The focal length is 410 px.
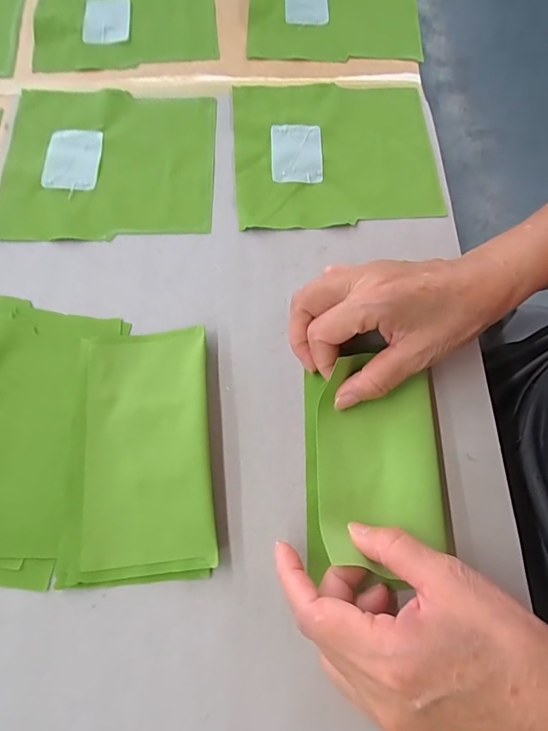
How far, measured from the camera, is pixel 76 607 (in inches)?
9.41

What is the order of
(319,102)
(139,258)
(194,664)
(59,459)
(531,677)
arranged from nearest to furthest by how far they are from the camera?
(531,677), (194,664), (59,459), (139,258), (319,102)

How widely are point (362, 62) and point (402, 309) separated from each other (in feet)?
0.934

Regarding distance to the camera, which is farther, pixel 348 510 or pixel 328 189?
pixel 328 189

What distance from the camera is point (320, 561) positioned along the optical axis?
0.243 m

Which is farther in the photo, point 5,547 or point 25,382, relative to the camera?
point 25,382

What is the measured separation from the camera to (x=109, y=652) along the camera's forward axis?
0.762 feet

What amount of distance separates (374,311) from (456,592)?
0.488ft

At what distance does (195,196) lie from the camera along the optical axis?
335 mm

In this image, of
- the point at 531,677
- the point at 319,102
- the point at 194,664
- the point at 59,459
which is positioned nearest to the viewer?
the point at 531,677

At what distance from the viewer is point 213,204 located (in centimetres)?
33.3

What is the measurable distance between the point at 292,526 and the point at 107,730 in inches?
5.51

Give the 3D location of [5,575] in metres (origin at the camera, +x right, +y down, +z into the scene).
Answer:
(-0.155, 0.121, 0.245)

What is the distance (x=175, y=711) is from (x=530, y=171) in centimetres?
174.2

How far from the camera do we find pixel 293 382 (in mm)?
286

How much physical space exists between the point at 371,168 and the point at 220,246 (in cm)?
14.6

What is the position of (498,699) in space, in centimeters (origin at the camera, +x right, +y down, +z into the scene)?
(9.1, 13.6, 16.4)

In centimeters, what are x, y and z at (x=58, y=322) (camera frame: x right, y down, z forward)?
(-15.0, -3.0, 29.7)

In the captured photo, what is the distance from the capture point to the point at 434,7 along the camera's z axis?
157.0 centimetres

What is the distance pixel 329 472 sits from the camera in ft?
0.861

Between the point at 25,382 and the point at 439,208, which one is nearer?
the point at 25,382

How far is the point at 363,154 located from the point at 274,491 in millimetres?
286

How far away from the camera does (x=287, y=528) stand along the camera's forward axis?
0.253 metres
